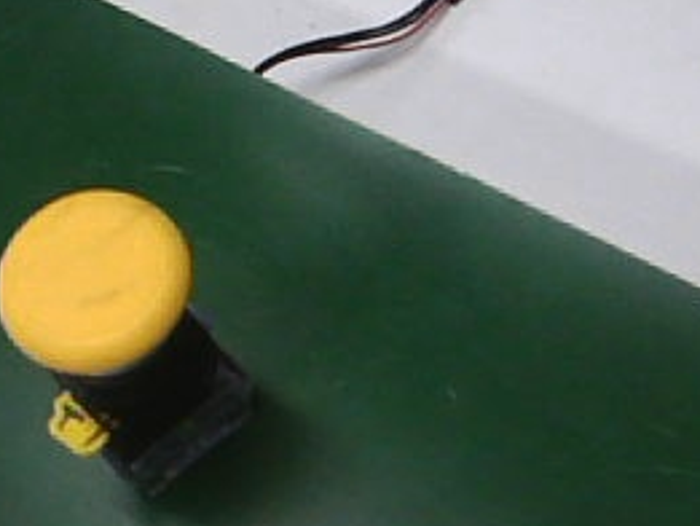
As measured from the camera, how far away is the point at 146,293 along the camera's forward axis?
248 mm

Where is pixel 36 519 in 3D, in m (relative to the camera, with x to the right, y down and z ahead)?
(-0.074, 0.060, 0.302)

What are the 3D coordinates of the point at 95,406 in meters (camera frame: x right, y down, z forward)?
(-0.053, 0.030, 0.270)

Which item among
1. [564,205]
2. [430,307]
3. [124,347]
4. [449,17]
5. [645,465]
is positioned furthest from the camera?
[449,17]

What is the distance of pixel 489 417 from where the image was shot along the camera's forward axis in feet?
1.004

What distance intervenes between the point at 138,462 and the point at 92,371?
0.046 metres

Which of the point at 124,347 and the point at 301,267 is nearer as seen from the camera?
the point at 124,347

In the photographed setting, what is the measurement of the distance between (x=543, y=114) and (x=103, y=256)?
208mm

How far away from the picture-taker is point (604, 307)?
31.6 centimetres

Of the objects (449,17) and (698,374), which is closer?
(698,374)

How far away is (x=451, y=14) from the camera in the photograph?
446 millimetres

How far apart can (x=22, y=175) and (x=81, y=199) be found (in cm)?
9.6

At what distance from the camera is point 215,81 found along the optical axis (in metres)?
0.355

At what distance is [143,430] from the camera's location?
28.1cm

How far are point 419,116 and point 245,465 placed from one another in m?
0.161

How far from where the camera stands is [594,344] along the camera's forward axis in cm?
31.2

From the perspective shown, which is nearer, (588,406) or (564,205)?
(588,406)

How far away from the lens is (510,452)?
0.302 metres

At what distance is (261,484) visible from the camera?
302 millimetres

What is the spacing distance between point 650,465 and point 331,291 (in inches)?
3.36

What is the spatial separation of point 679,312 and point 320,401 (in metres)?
0.086

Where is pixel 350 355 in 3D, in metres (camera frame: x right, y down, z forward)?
(0.000, 0.022, 0.316)

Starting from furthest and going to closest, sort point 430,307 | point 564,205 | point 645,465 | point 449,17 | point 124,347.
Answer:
point 449,17
point 564,205
point 430,307
point 645,465
point 124,347
